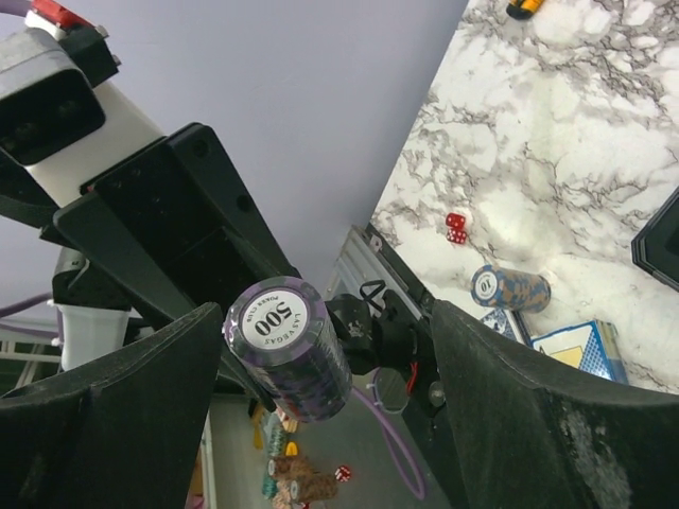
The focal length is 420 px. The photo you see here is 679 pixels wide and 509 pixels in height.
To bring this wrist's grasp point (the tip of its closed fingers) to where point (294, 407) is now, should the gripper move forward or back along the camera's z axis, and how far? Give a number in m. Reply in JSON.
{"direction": "forward", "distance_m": 0.030}

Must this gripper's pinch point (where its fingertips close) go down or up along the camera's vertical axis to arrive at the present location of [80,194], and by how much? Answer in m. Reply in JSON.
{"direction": "up", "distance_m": 0.049}

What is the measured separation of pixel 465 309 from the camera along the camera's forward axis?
0.503 meters

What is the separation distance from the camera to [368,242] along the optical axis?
75.3 centimetres

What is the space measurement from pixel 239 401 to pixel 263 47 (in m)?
2.637

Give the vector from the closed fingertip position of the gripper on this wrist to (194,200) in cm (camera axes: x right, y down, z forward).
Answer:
(-6.9, -4.8, 6.1)

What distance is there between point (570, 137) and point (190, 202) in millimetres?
382

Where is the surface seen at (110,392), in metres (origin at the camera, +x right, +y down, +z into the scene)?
(-0.044, 0.026, 0.078)

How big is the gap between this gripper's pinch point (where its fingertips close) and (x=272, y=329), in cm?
2.4

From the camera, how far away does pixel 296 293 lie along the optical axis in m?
0.166

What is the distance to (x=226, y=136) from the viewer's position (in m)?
0.641

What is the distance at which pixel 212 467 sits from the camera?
93.13 inches

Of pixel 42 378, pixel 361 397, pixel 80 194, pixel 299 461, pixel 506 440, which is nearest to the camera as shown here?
pixel 506 440

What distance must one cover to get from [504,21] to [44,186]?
1.840 ft

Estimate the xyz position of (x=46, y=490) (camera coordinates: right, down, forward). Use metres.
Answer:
(-0.046, 0.036, 0.064)

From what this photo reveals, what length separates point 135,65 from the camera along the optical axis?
55.4cm

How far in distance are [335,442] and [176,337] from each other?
0.656m

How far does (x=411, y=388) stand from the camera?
21.82 inches

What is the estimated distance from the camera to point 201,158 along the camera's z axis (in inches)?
7.65

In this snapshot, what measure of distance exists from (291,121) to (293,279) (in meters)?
0.543

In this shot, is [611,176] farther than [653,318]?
Yes

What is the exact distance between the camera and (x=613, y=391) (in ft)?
0.221

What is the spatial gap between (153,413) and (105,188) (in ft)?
0.428

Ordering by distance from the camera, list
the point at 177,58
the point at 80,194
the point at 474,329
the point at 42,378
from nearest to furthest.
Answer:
the point at 474,329 < the point at 80,194 < the point at 177,58 < the point at 42,378

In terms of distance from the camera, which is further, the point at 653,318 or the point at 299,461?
the point at 299,461

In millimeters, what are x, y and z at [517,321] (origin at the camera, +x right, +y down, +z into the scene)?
(176, 65, 417)

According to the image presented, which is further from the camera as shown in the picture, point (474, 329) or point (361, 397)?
point (361, 397)
